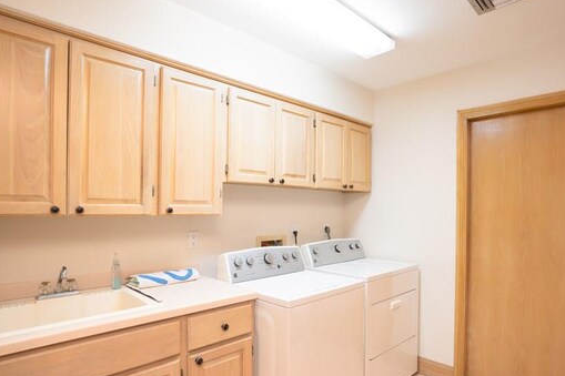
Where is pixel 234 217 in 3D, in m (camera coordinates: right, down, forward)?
(-0.34, 0.22, 2.44)

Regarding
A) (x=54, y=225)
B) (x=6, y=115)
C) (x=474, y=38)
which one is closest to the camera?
(x=6, y=115)

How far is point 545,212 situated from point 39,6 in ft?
9.96

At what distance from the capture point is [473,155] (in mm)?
2525

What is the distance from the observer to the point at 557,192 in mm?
2096

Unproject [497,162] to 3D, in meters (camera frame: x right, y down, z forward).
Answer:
(1.63, -0.19, 2.39)

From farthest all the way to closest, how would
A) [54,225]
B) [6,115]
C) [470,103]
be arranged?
[470,103] > [54,225] > [6,115]

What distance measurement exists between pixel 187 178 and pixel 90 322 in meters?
0.87

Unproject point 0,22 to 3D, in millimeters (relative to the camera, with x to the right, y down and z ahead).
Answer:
(-1123, -658, 1479)

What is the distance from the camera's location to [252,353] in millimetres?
1770

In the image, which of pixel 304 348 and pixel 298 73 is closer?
pixel 304 348

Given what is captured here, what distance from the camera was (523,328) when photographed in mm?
2190

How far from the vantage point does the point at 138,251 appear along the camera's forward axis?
2.01m

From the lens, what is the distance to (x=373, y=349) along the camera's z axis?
2.15 m

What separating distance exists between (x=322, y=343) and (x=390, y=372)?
890mm

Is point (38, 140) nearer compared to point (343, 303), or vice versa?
point (38, 140)

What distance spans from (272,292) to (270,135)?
1055 mm

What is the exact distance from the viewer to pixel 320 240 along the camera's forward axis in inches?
120

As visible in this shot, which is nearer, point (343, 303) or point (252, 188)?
point (343, 303)

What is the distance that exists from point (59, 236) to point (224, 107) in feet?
3.68

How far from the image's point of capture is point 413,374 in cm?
258

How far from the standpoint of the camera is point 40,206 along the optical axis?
1.52m

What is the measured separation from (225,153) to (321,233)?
1.37 m
